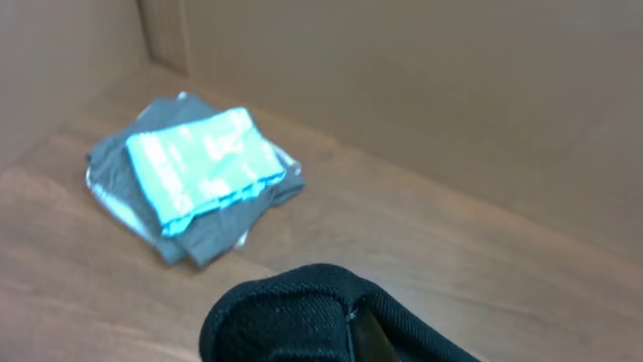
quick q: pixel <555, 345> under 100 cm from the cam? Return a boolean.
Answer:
true
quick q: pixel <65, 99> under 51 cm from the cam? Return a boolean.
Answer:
false
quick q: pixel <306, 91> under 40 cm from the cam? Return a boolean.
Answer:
false
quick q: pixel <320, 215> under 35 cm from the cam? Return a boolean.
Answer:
false
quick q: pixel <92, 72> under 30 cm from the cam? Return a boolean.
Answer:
false
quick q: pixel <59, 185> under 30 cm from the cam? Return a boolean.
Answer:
false
